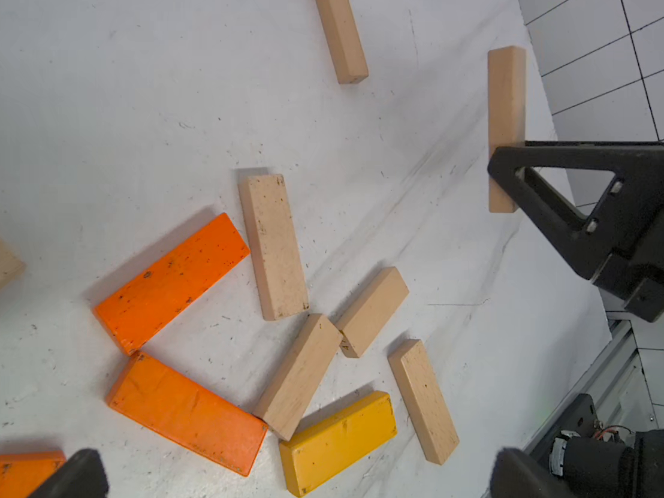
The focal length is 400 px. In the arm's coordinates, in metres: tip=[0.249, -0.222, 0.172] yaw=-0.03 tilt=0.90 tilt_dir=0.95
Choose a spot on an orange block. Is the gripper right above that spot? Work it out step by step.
Orange block: pixel (163, 400)
Spot straight below the gripper: (130, 401)
Offset right in the picture ≈ 0.017 m
Offset up in the picture ≈ 0.000 m
Picture right, in the arm's axes = (cos(yaw), sin(yaw)) = (cos(-0.03), sin(-0.03)) = (1.000, -0.030)
Picture up, in the arm's axes = (-sin(yaw), cos(yaw)) = (0.030, 1.000)
Move = offset right × picture right + offset up × picture up = 0.017 × (1.000, -0.030) + 0.000 × (0.030, 1.000) = (0.017, -0.001) m
New position = tip + move = (0.249, -0.222) + (0.017, -0.001) = (0.266, -0.223) m
Distance to move = √(0.017² + (-0.001)²) = 0.017 m
Lined up (within 0.02 m)? 0.017 < 0.02, so yes
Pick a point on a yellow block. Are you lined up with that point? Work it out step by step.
Yellow block: pixel (323, 450)
Spot straight below the gripper: (130, 401)
Offset right in the picture ≈ 0.123 m
Offset up in the picture ≈ -0.036 m
Picture right, in the arm's axes = (cos(yaw), sin(yaw)) = (cos(-0.03), sin(-0.03)) = (1.000, -0.030)
Picture up, in the arm's axes = (-sin(yaw), cos(yaw)) = (0.030, 1.000)
Move = offset right × picture right + offset up × picture up = 0.123 × (1.000, -0.030) + (-0.036) × (0.030, 1.000) = (0.122, -0.040) m
New position = tip + move = (0.249, -0.222) + (0.122, -0.040) = (0.371, -0.262) m
Distance to move = √(0.122² + (-0.040)²) = 0.128 m
Lined up (within 0.02 m)? 0.128 ≥ 0.02, so no
